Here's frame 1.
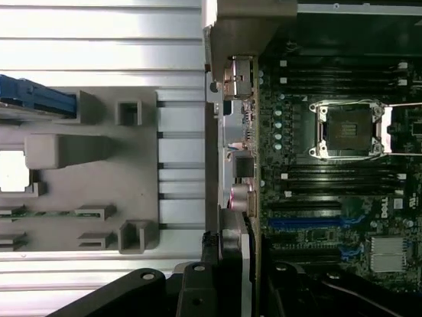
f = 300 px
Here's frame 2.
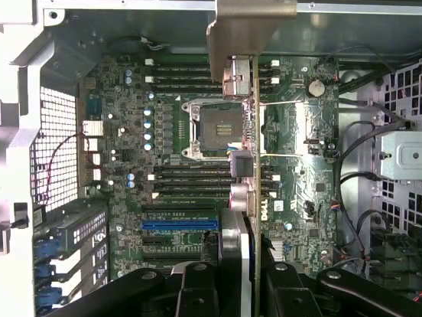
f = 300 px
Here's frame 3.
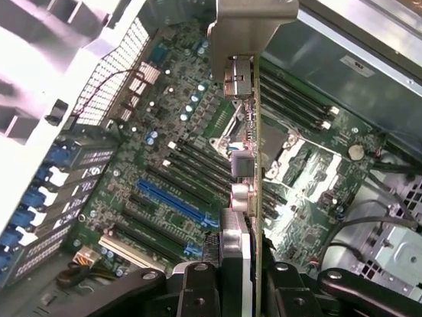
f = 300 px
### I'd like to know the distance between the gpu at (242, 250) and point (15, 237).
I get 23.0 centimeters.

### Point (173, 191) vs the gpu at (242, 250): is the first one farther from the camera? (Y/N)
Y

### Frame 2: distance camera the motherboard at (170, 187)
Somewhere near 37.0 centimeters.

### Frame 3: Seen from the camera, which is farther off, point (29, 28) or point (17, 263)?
Point (29, 28), I'd say.

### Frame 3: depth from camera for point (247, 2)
About 9.1 centimeters from the camera.

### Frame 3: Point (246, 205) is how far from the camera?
13.5 centimeters.

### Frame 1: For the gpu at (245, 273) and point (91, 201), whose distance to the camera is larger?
That's point (91, 201).

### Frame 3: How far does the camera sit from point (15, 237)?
25.9 centimeters, roughly.

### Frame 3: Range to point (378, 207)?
Its depth is about 38.2 centimeters.

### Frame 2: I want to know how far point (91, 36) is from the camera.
The camera is 29.2 centimeters from point (91, 36).

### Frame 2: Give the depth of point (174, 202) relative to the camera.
Close to 37.2 centimeters.

